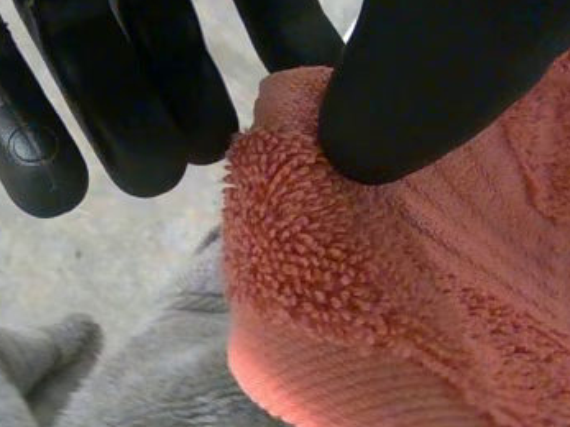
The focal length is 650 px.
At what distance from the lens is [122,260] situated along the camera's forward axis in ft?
2.061

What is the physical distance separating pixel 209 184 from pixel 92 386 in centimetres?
46.9

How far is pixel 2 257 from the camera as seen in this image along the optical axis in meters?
0.582

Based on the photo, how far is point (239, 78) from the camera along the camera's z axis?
66.5 cm

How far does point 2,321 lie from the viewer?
585mm

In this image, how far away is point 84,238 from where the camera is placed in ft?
2.008

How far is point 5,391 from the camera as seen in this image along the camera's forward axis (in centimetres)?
19.9

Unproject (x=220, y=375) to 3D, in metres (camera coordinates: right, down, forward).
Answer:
(-0.019, 0.048, 0.191)

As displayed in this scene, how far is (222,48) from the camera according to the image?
0.656m

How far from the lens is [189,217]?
0.653m

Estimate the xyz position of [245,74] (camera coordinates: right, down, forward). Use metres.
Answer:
(-0.042, -0.145, 0.668)

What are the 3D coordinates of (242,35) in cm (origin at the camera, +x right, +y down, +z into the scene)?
(-4.5, -18.5, 66.5)

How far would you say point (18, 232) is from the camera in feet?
1.925
